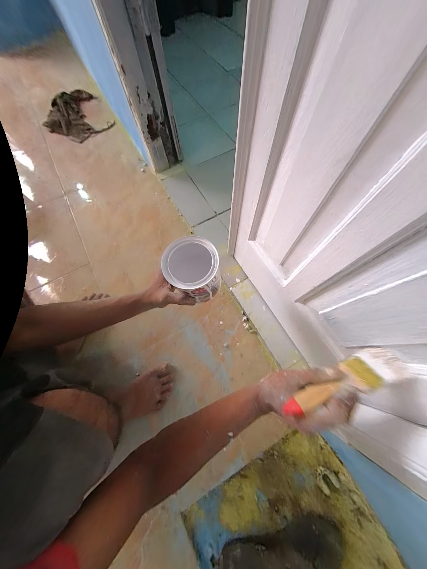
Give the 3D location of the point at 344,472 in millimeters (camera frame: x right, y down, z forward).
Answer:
(339, 488, 467)

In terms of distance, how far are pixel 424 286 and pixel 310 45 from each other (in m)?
0.261

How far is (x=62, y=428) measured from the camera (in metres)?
0.157

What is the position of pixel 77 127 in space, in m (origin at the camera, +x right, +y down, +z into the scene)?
(-0.757, -0.878, 1.008)

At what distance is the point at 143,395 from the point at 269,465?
39.6 centimetres

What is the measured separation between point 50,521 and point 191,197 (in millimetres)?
891

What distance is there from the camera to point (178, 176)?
846 millimetres

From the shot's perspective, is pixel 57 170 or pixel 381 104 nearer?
pixel 381 104

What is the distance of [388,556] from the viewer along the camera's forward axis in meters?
0.420

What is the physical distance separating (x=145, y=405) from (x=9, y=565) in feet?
1.338

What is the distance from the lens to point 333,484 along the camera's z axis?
460mm

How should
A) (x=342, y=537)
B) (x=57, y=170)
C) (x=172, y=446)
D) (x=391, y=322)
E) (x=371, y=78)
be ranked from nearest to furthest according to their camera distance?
(x=371, y=78) < (x=391, y=322) < (x=172, y=446) < (x=342, y=537) < (x=57, y=170)

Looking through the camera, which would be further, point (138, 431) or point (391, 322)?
point (138, 431)

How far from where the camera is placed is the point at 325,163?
0.207m

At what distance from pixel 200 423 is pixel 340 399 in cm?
22.7

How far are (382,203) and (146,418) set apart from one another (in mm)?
669

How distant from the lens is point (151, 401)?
0.518 m

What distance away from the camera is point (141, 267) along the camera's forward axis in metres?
0.683

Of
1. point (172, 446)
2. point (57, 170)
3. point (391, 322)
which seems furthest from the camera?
point (57, 170)

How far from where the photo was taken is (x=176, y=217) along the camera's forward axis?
2.551 feet

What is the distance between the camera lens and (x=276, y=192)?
31.8 cm

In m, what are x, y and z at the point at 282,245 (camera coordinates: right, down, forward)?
(0.142, -0.080, 0.372)
